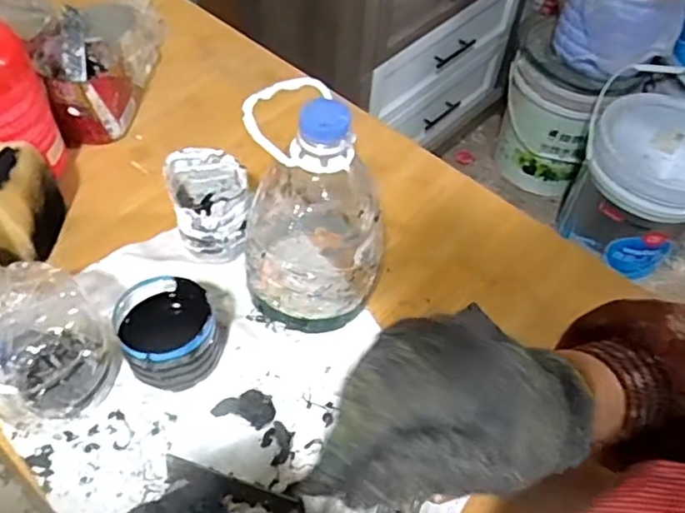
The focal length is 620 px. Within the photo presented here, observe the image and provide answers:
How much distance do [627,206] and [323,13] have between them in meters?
0.769

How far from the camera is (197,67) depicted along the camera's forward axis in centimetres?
66.6

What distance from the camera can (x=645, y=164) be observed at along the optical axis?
4.475 ft

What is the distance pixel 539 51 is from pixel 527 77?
0.085 m

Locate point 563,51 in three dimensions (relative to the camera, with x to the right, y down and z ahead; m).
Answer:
(0.524, -0.487, 1.478)

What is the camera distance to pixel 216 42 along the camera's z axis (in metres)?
0.698

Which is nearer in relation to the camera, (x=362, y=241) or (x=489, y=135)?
(x=362, y=241)

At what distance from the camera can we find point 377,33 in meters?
1.286

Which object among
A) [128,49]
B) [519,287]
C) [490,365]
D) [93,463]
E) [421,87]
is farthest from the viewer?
[421,87]

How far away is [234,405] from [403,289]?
0.532 ft

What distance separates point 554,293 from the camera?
521 millimetres

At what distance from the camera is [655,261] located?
4.855 ft

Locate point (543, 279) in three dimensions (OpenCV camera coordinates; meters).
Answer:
(0.171, 0.019, 0.529)

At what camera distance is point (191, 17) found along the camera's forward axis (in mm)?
721

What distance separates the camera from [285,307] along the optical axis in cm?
45.1

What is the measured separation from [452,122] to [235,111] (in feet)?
3.994

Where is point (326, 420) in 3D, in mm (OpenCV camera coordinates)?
(-11, 115, 437)

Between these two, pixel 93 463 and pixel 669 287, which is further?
pixel 669 287

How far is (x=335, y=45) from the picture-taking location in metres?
1.345

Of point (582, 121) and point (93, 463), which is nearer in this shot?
point (93, 463)

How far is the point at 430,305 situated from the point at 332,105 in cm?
19.4

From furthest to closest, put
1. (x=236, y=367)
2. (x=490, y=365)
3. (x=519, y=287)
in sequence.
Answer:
1. (x=519, y=287)
2. (x=236, y=367)
3. (x=490, y=365)

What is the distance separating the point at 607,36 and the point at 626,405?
52.84 inches
